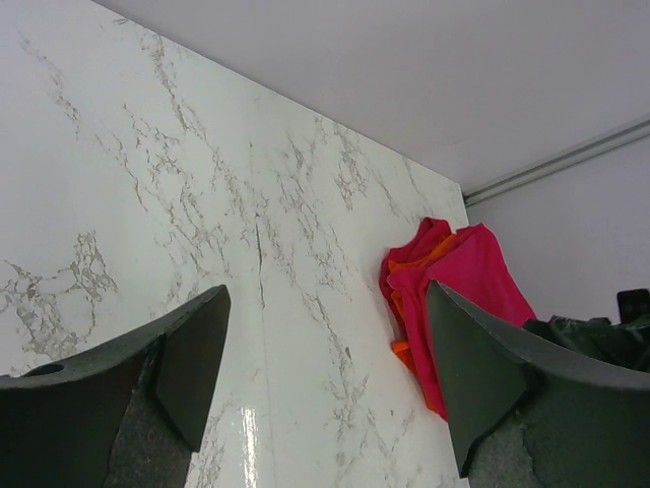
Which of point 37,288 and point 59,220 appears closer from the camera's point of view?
point 37,288

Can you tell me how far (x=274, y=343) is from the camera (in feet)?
1.242

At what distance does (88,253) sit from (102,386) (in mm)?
260

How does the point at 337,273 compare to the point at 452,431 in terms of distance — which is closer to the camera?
the point at 452,431

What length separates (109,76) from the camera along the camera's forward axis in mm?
340

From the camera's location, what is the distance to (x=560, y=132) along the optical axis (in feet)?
2.204

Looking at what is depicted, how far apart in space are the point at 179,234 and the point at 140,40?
19.4 cm

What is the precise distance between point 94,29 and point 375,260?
1.272ft

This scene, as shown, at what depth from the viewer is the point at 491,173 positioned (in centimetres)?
79.3

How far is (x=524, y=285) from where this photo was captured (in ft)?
2.524

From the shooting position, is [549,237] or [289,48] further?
[549,237]

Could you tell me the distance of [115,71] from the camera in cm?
34.6

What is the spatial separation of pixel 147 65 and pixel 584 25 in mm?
475

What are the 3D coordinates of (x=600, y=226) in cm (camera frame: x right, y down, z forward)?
(47.6, -3.4, 69.4)

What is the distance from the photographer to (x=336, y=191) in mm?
519

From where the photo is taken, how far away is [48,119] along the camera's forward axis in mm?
295

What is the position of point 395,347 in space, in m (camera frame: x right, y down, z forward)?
(0.081, 0.127, 0.496)
